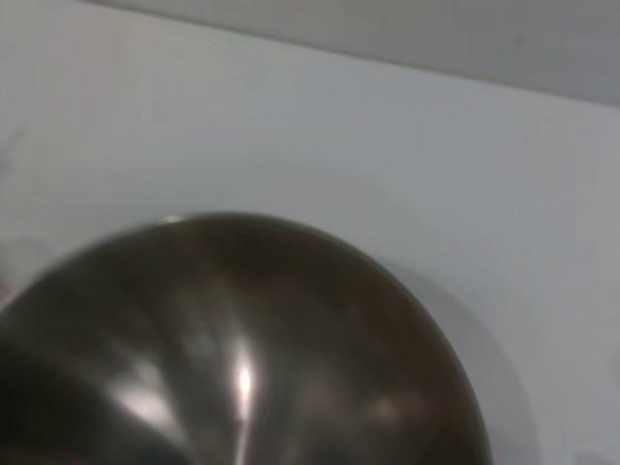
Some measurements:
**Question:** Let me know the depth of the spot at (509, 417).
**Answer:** ~0.283 m

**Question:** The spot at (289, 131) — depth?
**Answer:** ~0.385 m

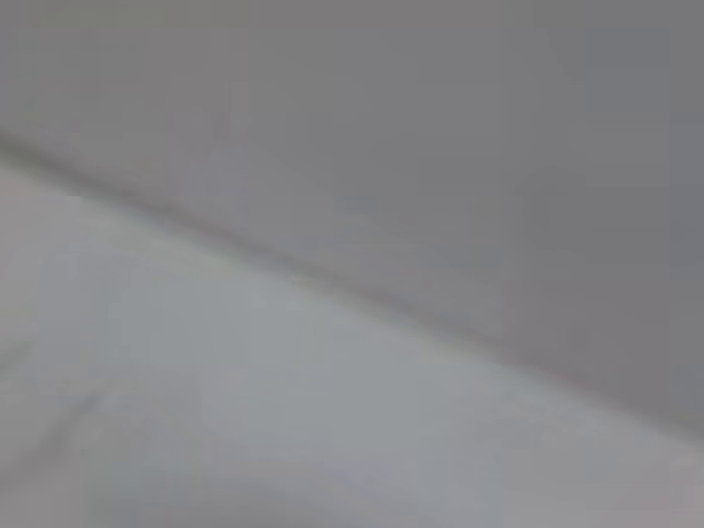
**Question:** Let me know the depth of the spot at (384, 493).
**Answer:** ~0.369 m

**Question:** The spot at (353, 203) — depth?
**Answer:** ~0.415 m

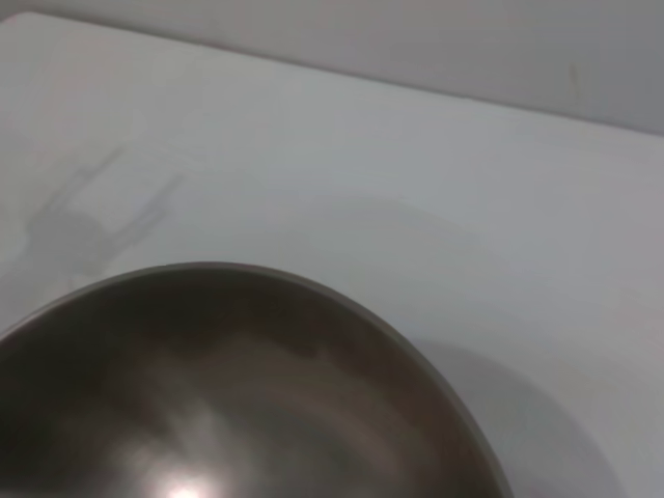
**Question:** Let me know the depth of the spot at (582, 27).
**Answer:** ~0.330 m

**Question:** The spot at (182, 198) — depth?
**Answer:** ~0.386 m

